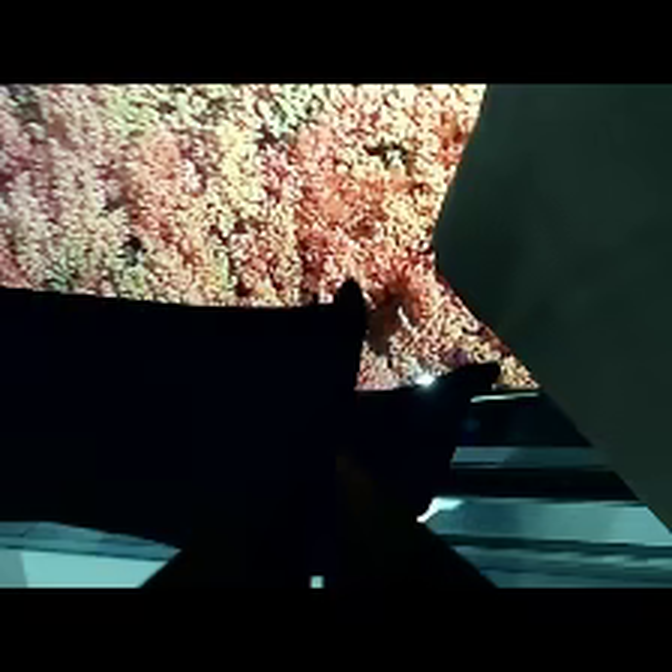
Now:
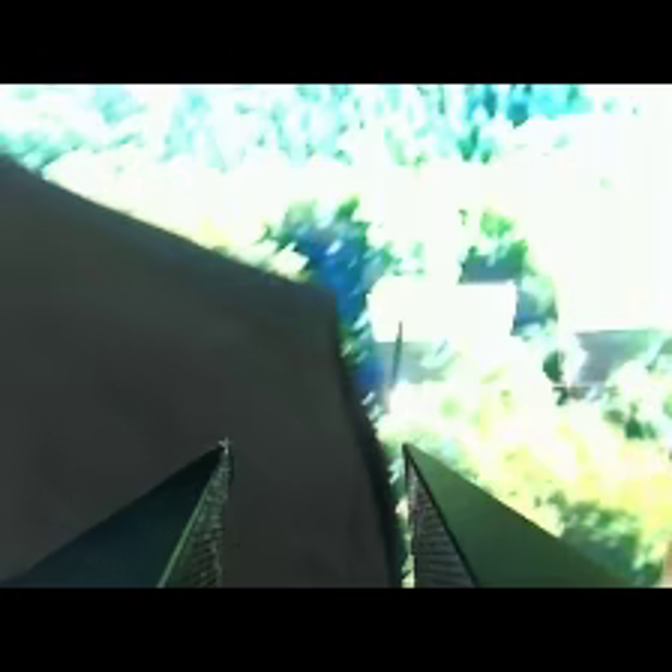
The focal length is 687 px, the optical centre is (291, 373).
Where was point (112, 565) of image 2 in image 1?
on the gripper
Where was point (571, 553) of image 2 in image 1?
on the gripper
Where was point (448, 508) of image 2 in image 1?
on the gripper
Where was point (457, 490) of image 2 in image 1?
on the gripper
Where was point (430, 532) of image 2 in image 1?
on the gripper
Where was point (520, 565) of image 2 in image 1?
on the gripper
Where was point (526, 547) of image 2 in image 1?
on the gripper
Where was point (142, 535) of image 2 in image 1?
on the gripper
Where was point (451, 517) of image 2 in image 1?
on the gripper
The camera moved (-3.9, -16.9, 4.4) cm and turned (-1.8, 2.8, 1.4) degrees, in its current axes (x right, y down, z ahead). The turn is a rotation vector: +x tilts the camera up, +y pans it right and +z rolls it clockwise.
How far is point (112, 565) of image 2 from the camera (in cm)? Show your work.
In image 1: it moves with the camera, so can't triangulate
Depth ~ 10.6 cm
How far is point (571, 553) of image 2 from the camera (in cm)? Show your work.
In image 1: it moves with the camera, so can't triangulate
Depth ~ 11.1 cm
